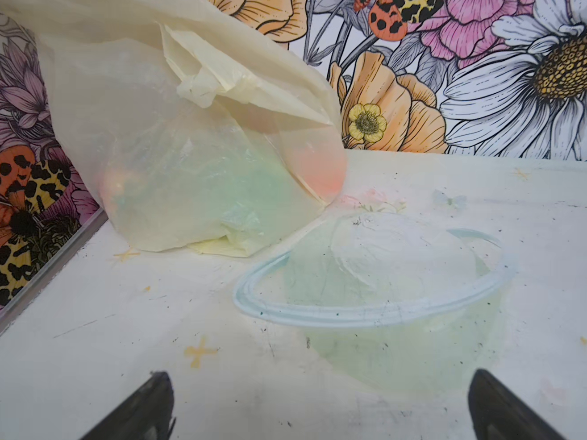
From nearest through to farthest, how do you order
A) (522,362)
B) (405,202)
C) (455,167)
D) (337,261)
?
(522,362), (337,261), (405,202), (455,167)

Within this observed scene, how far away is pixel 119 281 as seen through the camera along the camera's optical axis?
0.285 meters

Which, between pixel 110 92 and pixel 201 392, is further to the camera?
pixel 110 92

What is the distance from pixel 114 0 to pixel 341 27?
10.21 inches

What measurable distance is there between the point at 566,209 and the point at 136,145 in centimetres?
49.5

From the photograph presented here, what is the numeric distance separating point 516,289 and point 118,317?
34.2cm

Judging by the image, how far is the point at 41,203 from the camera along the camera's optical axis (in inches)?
14.34

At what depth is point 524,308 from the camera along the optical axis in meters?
0.240

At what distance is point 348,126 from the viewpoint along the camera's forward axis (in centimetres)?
46.5

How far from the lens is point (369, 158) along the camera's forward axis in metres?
0.455

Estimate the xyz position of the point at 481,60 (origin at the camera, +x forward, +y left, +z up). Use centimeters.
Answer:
(38.7, -26.0, 20.5)

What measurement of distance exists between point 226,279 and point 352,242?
12.9 centimetres

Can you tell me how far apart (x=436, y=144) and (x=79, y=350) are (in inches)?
19.23

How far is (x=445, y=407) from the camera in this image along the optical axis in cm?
18.8

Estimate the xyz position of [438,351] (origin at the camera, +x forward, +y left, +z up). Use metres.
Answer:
(0.217, -0.109, -0.093)

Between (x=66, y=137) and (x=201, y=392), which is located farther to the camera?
(x=66, y=137)

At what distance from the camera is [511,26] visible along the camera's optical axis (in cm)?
36.1

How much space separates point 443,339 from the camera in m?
0.224

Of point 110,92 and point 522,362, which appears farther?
point 110,92

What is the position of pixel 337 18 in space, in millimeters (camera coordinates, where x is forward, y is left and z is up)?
(385, -59, 245)

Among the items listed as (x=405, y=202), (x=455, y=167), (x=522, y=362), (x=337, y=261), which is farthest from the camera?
(x=455, y=167)

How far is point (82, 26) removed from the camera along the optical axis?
0.274 metres

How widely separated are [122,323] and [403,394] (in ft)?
0.711
